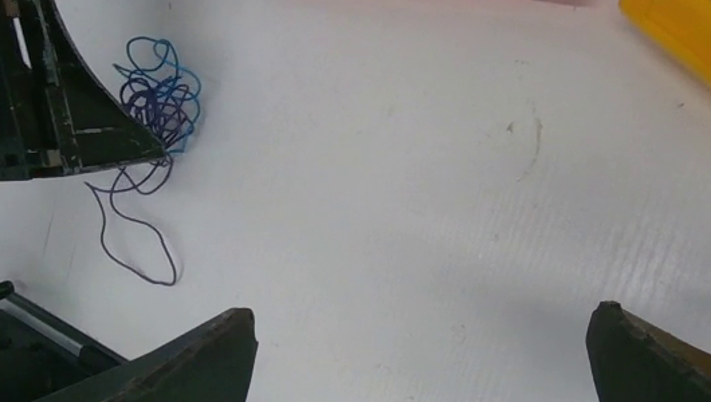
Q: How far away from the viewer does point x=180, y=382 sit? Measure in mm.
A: About 105 millimeters.
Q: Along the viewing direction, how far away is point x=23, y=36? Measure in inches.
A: About 13.4 inches.
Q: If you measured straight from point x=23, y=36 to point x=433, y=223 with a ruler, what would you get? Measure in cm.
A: About 24.5 centimeters.
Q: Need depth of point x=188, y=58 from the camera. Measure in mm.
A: About 461 millimeters.
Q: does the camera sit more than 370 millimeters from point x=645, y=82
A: No.
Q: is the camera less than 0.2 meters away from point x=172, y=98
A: No.
